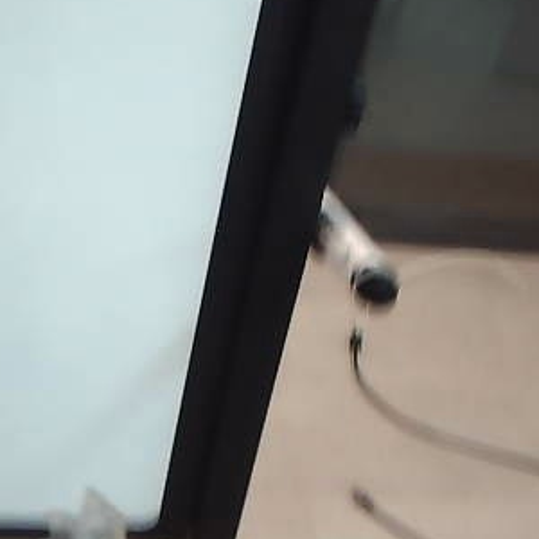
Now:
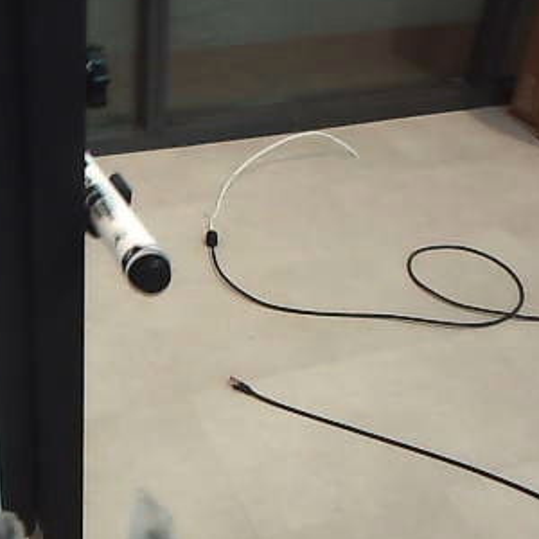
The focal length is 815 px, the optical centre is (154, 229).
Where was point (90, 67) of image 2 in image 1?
[355, 98]
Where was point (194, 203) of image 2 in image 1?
[342, 304]
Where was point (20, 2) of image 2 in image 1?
[308, 21]
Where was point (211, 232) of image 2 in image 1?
[356, 335]
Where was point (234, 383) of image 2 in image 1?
[356, 496]
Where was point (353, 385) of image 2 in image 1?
[485, 528]
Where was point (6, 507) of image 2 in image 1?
[164, 516]
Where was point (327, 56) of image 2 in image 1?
[507, 184]
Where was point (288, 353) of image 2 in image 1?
[418, 477]
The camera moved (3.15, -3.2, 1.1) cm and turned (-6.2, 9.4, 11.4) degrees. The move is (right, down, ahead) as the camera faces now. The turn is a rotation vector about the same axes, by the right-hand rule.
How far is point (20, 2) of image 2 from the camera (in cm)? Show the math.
Match in image 1: (308, 21)
Lens distortion: small
Corrected for the turn = (308, 21) rotated by (6.2, -9.4, -11.4) degrees = (123, -86)
Parallax in x = 123 - 20 = 103 px
Pixels from centre = 123 - 154 = -31 px
Depth = (focal length * move right - pixels from centre * move ahead) / parallax = (815 * 3.15 - (-31) * 1.1) / 103 = (2567.25 - (-34.1)) / 103 = 2601.35 / 103 = 25.3 cm
